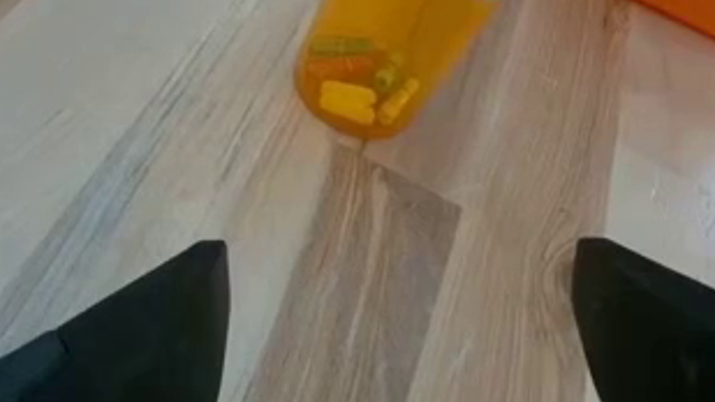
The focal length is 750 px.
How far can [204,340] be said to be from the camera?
0.306ft

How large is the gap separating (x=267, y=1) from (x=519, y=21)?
97 mm

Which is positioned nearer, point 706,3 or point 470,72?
point 470,72

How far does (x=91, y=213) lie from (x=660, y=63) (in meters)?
0.22

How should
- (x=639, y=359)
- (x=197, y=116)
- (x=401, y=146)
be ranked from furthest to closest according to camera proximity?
(x=401, y=146) > (x=197, y=116) > (x=639, y=359)

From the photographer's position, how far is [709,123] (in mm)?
278

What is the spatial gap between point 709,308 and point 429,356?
0.11 meters

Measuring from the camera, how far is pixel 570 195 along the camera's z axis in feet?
0.76

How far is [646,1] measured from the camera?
30.7cm

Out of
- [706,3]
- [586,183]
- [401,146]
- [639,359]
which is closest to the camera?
[639,359]

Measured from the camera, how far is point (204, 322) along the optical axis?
0.305ft

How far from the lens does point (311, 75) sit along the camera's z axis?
0.674 feet

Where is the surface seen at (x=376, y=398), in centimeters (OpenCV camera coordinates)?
(0.4, 4.4, 17.2)

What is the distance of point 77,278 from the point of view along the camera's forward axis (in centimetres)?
16.1

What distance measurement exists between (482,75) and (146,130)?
114 millimetres

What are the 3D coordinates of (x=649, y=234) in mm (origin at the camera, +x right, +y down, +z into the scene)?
(90, 10, 234)

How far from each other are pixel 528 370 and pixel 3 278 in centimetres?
12.4

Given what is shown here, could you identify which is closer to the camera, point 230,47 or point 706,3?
point 230,47

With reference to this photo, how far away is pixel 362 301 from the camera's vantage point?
0.603ft

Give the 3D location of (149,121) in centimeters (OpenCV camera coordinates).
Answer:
(-5.3, -2.0, 18.9)

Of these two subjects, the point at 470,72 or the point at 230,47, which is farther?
the point at 470,72

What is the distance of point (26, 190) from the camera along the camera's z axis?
0.17 metres

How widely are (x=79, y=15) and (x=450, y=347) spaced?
131mm
